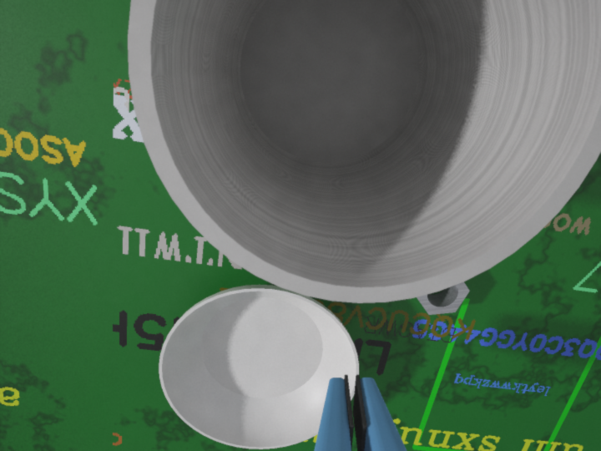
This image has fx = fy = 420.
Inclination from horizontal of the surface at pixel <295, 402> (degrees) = 39 degrees
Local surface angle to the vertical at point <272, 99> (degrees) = 90 degrees
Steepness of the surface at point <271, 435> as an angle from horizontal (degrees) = 66 degrees
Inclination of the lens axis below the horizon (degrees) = 69 degrees
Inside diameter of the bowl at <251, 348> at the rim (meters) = 0.08m
